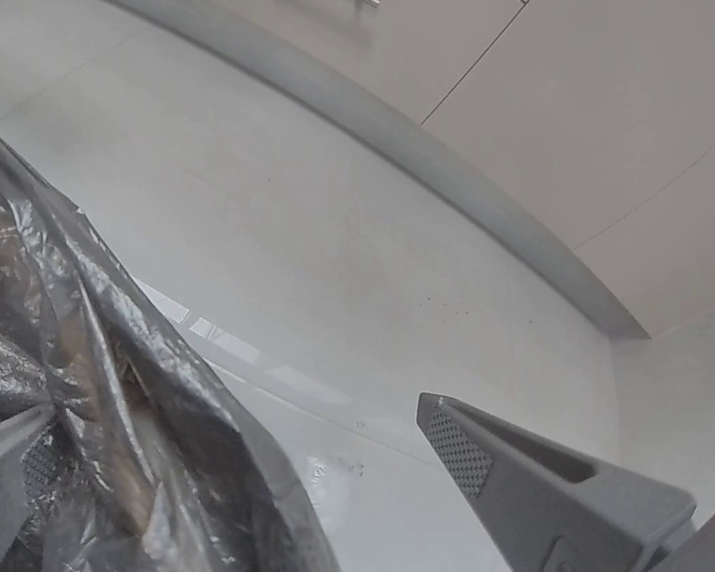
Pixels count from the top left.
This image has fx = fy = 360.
Does point x=290, y=304 lie beyond 20 centimeters of the camera? Answer: yes
How far does point x=318, y=355 lie from the point of view of this shot, in centimeters? Answer: approximately 38.5 centimeters
which is deeper point x=519, y=266 or point x=449, y=282 Answer: point x=519, y=266
I want to know how far point x=510, y=295 is from the camera. Use centimeters. Answer: approximately 68.1 centimeters
Could you tell me how far apart point x=519, y=266 and point x=510, y=295 really are, in centimeters? Answer: approximately 10.8 centimeters
Find out if point x=229, y=296 is farther than 27 centimeters from the camera Answer: yes
